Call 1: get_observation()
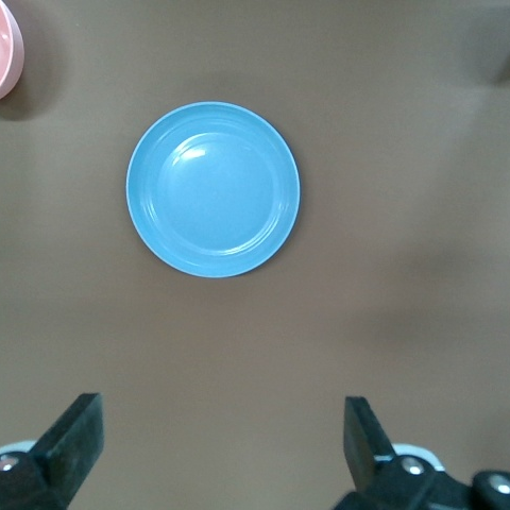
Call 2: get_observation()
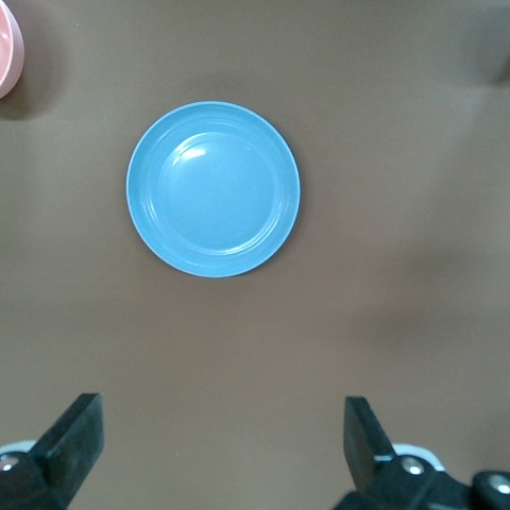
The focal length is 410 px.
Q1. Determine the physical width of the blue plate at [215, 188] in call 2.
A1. roughly 7.9 in

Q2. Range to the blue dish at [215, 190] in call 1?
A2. roughly 19.1 in

